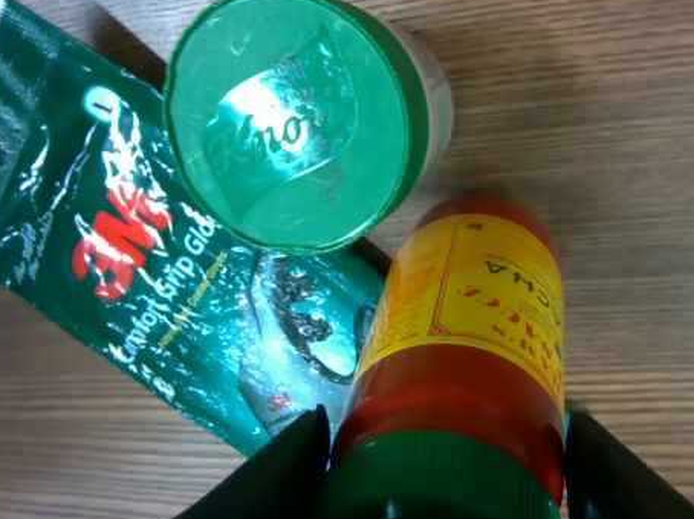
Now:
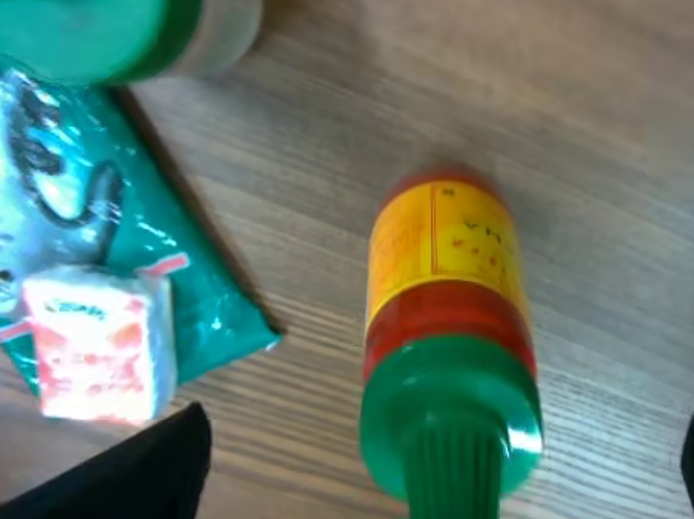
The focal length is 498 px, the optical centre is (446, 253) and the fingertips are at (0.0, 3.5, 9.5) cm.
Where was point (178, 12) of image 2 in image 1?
[416, 139]
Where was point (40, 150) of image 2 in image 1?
[305, 321]
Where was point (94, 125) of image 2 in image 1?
[338, 280]
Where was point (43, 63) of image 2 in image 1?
[317, 238]
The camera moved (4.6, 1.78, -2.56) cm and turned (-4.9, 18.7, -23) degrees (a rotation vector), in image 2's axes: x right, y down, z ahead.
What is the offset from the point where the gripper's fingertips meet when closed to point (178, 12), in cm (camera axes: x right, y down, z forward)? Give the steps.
In image 1: (416, 139)
Lens distortion: small
Corrected for the turn = (416, 139) rotated by (4.9, -18.7, 23) degrees = (307, 49)
Shift in x = 307 - 178 = 129 px
Pixels from centre = 307 - 446 = -139 px
Depth = (focal length * move right - pixels from centre * move ahead) / shift = (498 * 4.6 - (-139) * (-2.56)) / 129 = (2290.8 - 355.84) / 129 = 1934.96 / 129 = 15.0 cm
Right of the camera ≈ -8.2 cm
Down from the camera ≈ -7.4 cm
From the fingertips = (right, down, depth) - fingertips = (-8.2, -7.4, 15.0) - (0.0, 3.5, 9.5) = (-8.2, -10.9, 5.5) cm
Between the fingers? no
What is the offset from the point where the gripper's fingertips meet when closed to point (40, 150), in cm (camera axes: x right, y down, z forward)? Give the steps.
In image 1: (305, 321)
Lens distortion: too large to triangulate
Depth by eye ≈ 21.7 cm
Right of the camera ≈ -17.9 cm
Down from the camera ≈ -4.6 cm
From the fingertips = (right, down, depth) - fingertips = (-17.9, -4.6, 21.7) - (0.0, 3.5, 9.5) = (-17.9, -8.1, 12.2) cm
Between the fingers? no
